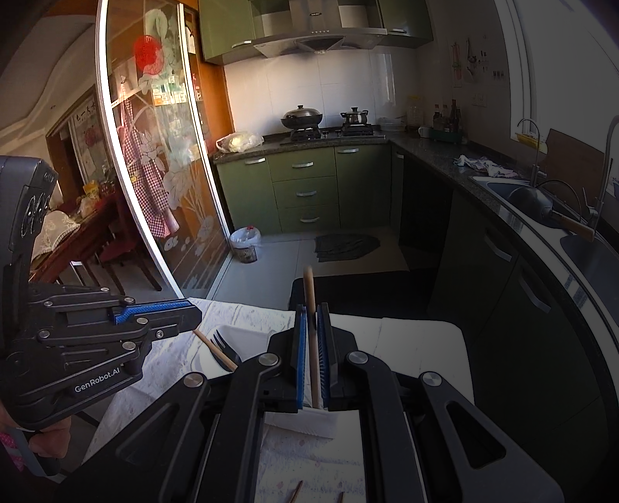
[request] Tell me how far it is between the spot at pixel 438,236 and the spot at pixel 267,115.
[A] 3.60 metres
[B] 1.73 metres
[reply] [B]
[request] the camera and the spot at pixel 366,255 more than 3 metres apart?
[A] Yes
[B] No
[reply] [B]
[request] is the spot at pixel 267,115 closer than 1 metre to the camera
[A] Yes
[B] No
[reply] [B]
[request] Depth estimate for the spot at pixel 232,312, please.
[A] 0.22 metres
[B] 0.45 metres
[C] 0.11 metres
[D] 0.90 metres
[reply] [B]
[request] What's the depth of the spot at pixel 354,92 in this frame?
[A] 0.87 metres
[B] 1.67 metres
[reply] [B]
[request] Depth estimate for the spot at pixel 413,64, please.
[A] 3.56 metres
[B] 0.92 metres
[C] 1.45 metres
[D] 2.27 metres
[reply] [C]
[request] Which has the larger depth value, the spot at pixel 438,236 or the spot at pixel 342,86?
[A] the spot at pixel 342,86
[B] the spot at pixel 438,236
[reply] [A]
